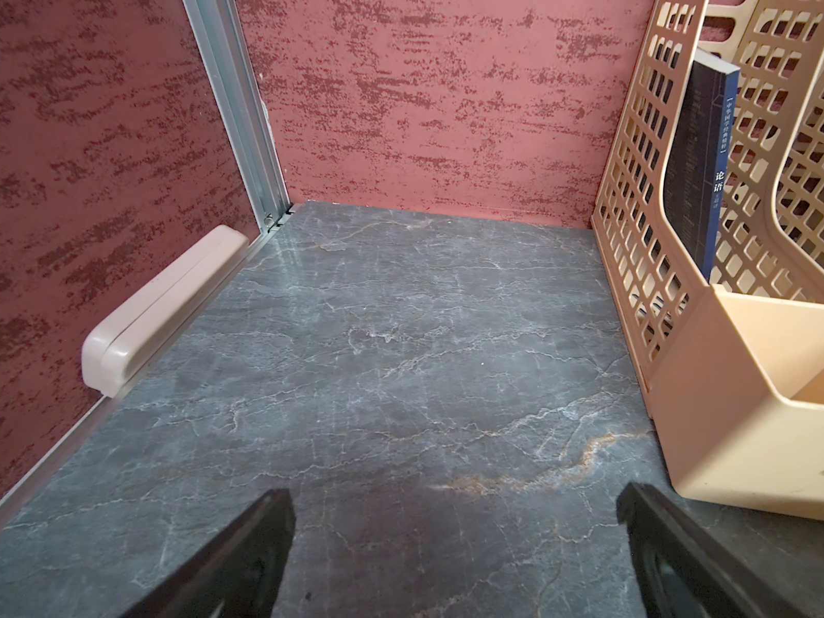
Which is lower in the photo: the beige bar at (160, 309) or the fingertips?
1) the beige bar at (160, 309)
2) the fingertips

2

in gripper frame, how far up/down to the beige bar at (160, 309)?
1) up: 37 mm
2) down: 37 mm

2

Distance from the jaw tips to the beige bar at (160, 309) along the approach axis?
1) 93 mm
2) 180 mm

2

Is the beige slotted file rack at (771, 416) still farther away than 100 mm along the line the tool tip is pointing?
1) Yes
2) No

2

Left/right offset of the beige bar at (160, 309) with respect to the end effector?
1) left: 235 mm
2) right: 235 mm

1

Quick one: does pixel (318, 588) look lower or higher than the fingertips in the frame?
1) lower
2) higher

1

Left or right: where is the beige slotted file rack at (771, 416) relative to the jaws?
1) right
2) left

1

